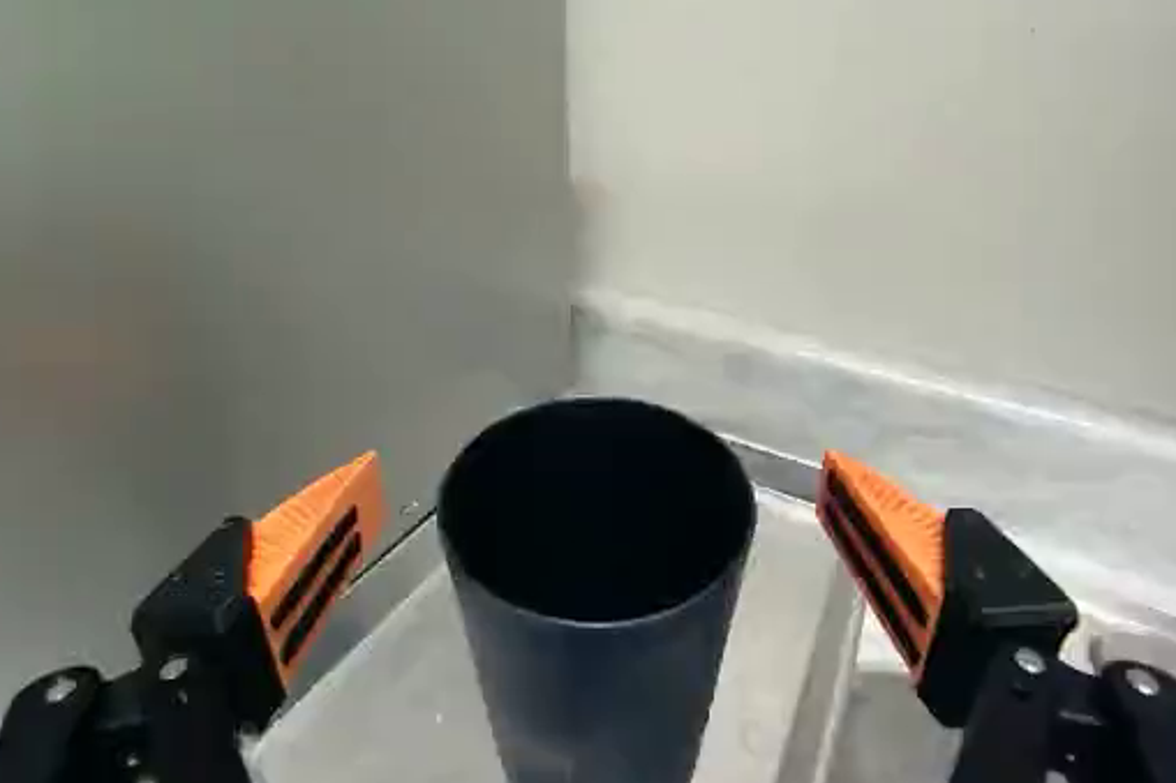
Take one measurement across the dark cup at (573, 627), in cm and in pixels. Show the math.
Real span ~ 7.1 cm
Opposite edges: (459, 598), (719, 664)
Apparent span = sqrt((719 - 459)**2 + (664 - 598)**2) = 268 px
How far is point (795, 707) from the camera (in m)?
0.259
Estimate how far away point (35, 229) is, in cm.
15.0
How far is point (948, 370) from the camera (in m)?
0.358
